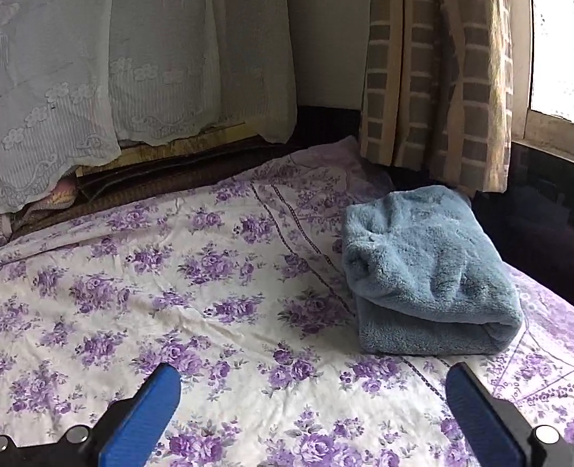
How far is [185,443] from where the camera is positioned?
0.192 meters

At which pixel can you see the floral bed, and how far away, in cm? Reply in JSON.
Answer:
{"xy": [232, 458], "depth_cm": 18.3}

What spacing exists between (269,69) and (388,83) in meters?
0.371

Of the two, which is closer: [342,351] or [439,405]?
[439,405]

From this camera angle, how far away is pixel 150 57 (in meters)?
0.543

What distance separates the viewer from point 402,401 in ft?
0.729

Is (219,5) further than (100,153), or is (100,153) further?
(219,5)

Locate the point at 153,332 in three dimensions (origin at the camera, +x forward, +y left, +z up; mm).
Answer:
(302, 139, -97)

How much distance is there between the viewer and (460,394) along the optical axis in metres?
0.086

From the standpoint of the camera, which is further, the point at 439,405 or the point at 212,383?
the point at 212,383

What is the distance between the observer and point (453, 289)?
25.4cm

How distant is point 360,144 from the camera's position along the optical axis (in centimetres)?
61.6

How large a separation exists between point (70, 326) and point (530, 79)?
88.3 cm

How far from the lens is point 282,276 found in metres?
0.397

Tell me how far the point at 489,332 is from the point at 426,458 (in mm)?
143

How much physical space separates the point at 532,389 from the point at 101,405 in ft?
1.295

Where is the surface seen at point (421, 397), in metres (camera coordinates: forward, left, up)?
(0.224, -0.110, -0.133)

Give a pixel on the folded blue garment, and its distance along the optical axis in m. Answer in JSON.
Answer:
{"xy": [427, 268], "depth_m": 0.278}

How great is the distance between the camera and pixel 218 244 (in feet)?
1.478
